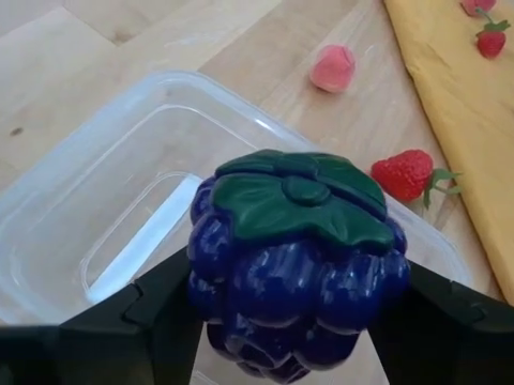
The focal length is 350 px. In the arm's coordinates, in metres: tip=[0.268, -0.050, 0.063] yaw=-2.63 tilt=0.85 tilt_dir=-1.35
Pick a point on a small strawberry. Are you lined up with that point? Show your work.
Small strawberry: pixel (492, 36)
Going straight down, the gripper lands at: (283, 255)
Gap right in the picture ≈ 0.243 m
Gap up in the picture ≈ 0.243 m
Picture right, in the arm's axes = (cos(yaw), sin(yaw)) = (cos(-2.63), sin(-2.63)) = (-0.872, -0.490)
Picture up, in the arm's axes = (-sin(yaw), cos(yaw)) = (0.490, -0.872)
Move = gap right · picture right + gap up · picture up = 0.243 · (-0.872, -0.490) + 0.243 · (0.490, -0.872) = (-0.093, -0.331) m
New position = tip + move = (0.268, -0.050) + (-0.093, -0.331) = (0.175, -0.381) m
Distance to move = √((-0.093)² + (-0.331)²) = 0.344 m
Lined up (within 0.02 m)? 0.344 ≥ 0.02, so no
